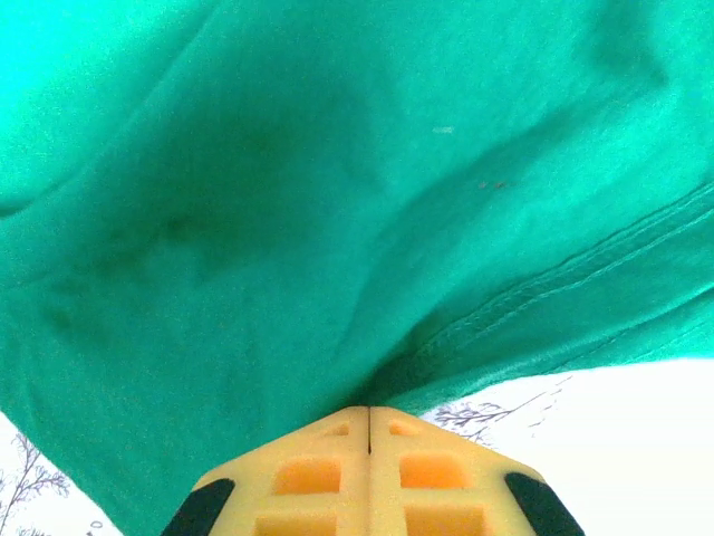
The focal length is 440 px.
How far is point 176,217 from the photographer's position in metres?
0.14

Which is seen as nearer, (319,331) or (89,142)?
(319,331)

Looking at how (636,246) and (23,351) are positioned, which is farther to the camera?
(23,351)

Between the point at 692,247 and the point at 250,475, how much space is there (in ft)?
0.34

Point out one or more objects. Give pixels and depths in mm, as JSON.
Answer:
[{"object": "green t-shirt", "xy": [280, 201], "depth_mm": 126}]

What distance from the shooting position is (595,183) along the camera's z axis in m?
0.10

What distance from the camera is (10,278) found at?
0.15m

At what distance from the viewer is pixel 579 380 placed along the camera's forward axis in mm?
109

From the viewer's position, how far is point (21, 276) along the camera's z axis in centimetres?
15.0

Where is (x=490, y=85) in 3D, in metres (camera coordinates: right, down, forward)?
(0.033, -0.046, 0.109)

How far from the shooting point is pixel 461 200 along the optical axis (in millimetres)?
110

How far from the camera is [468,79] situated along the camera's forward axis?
11.0 centimetres

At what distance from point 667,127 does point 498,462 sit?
0.09 m

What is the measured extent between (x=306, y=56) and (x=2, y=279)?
13.2cm

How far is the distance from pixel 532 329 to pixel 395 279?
37 millimetres

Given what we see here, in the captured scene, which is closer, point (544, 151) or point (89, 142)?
point (544, 151)

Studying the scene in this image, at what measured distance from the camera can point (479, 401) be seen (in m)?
0.12

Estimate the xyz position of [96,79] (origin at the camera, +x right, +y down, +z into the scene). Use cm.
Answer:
(-8.5, -6.0, 13.8)
